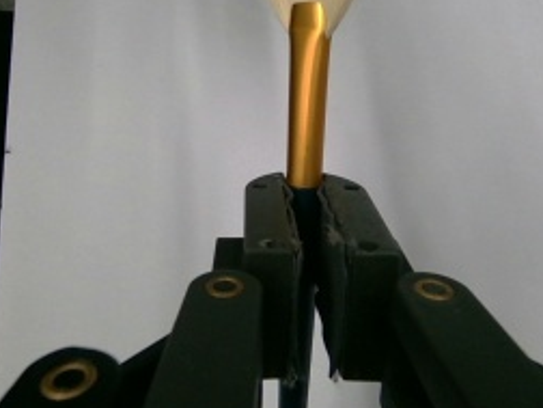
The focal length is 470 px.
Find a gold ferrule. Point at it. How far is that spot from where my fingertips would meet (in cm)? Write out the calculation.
Where the fingertips would meet: pixel (290, 204), depth: about 11.2 cm
Gold ferrule: pixel (309, 102), depth: about 9.2 cm
Forward = object depth - fingertip depth = 9.2 - 11.2 = -2.0 cm
Right of the fingertips: about 0.2 cm
Down from the fingertips: about -2.1 cm
Distance = sqrt(forward^2 + right^2 + down^2) = sqrt((-2.0)^2 + 0.2^2 + (-2.1)^2) = 2.9 cm
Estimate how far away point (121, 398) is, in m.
0.058
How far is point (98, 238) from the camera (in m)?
0.199
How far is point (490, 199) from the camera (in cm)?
19.3
